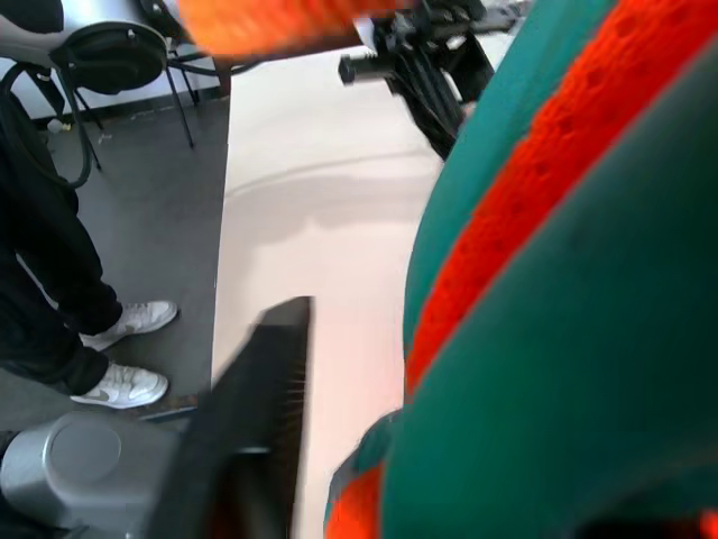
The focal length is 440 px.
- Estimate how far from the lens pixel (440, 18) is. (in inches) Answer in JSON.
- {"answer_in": 8.4}
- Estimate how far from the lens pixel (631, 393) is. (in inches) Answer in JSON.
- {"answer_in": 2.2}
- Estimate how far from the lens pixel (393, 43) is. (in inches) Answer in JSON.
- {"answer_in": 8.8}
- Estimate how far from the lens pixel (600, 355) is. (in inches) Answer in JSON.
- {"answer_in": 2.2}
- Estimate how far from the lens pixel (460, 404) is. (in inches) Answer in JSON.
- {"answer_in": 2.4}
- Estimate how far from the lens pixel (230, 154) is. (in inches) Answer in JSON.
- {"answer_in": 19.3}
